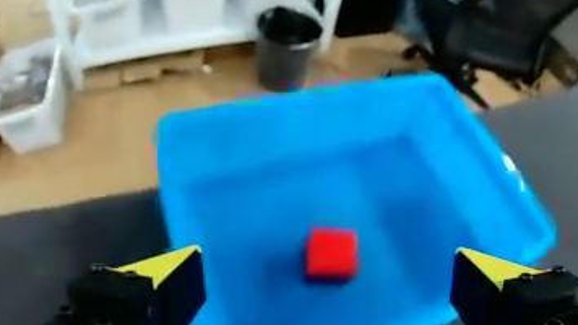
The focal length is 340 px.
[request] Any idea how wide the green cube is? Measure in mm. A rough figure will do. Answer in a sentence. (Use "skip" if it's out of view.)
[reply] skip
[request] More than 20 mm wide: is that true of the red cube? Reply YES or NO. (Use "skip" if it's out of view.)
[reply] YES
